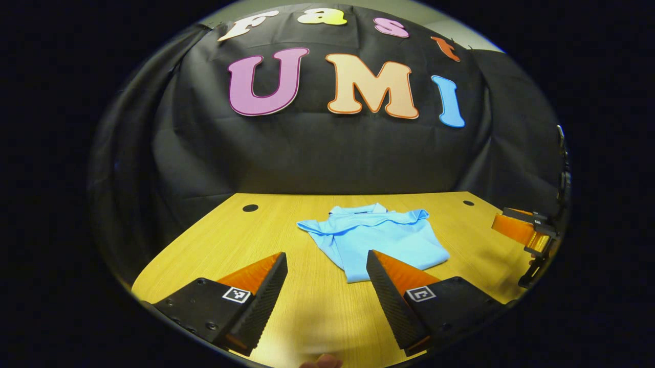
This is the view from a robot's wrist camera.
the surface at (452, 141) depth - 50.1 cm
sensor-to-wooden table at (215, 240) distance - 29.2 cm
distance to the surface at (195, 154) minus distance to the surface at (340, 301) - 31.8 cm
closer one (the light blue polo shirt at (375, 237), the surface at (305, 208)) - the light blue polo shirt at (375, 237)
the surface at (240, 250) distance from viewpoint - 27.6 cm
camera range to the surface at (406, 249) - 27.9 cm
